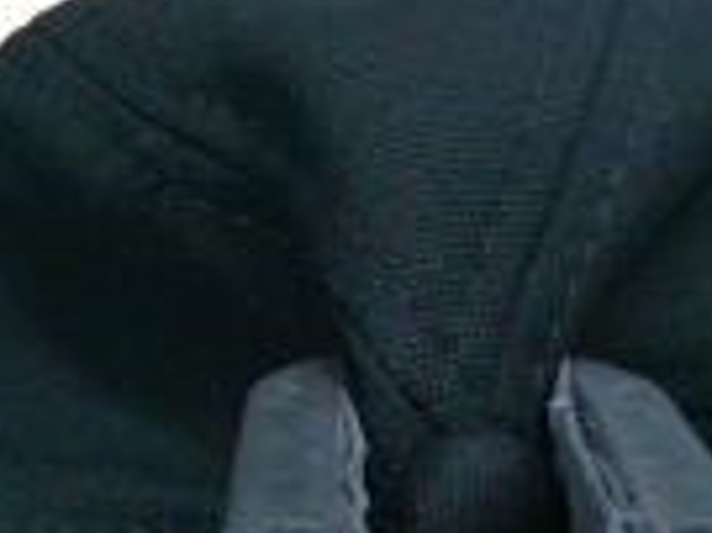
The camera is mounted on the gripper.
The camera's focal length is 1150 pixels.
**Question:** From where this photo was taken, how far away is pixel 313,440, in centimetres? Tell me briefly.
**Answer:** In this image, the depth of pixel 313,440 is roughly 9.2 centimetres.

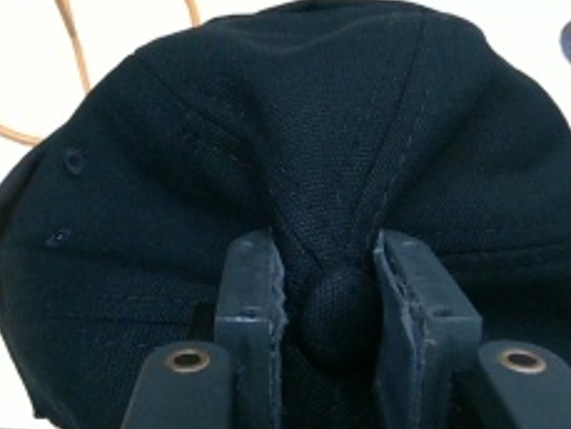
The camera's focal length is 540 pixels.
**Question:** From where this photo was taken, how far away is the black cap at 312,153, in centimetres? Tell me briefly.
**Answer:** In this image, the depth of the black cap at 312,153 is roughly 11.6 centimetres.

